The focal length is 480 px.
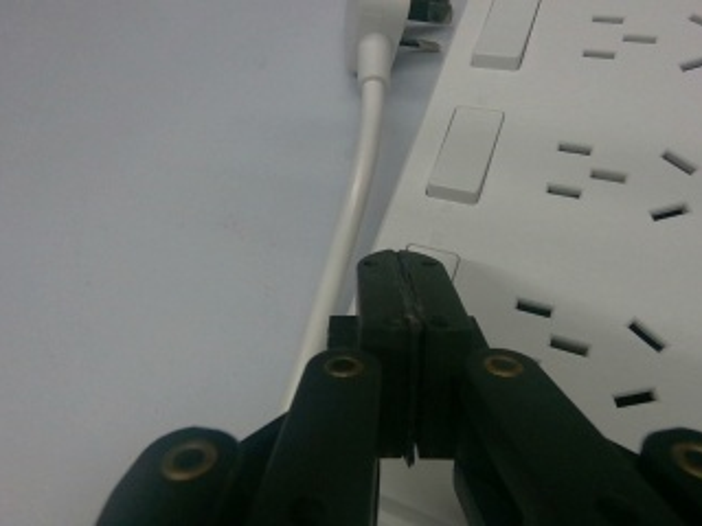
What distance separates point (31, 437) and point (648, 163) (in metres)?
0.20

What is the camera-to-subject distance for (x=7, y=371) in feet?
0.57

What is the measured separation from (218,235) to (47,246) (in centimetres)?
7.9

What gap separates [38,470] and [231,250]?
0.312 ft

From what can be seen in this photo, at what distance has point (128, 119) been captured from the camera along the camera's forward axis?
0.21m

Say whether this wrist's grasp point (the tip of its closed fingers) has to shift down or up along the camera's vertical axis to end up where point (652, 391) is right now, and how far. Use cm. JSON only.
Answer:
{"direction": "down", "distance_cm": 2.0}

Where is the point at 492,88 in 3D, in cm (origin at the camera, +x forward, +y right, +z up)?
(13.3, 4.0, 4.9)

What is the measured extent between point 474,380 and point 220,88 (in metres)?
0.18

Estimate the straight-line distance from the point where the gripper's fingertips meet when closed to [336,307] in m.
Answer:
0.03

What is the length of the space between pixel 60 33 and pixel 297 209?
0.621ft

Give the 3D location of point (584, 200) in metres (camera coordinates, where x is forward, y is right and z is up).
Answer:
(0.114, 0.056, 0.015)

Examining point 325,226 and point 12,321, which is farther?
point 12,321

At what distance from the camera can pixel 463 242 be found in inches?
4.68

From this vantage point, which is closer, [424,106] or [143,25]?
[424,106]

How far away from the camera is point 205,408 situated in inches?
5.83

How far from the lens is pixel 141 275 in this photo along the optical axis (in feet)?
0.57

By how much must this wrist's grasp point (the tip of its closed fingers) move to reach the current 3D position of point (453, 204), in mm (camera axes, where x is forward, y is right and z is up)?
(11, 17, 21)

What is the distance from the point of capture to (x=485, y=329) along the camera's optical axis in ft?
0.36

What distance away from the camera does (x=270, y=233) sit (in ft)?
0.55

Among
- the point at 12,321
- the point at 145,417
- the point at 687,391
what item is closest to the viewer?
the point at 687,391

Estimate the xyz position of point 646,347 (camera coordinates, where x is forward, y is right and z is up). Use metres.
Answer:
(0.099, 0.062, -0.018)

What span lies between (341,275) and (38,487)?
0.12m

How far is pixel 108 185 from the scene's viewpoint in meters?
0.20

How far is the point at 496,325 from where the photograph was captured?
109 mm

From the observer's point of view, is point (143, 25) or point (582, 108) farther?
point (143, 25)

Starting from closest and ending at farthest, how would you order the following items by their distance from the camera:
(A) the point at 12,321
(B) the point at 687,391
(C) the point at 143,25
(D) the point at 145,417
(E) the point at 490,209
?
1. (B) the point at 687,391
2. (E) the point at 490,209
3. (D) the point at 145,417
4. (A) the point at 12,321
5. (C) the point at 143,25

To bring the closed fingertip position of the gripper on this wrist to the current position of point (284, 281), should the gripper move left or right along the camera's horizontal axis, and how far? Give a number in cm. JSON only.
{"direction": "left", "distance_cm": 3.2}
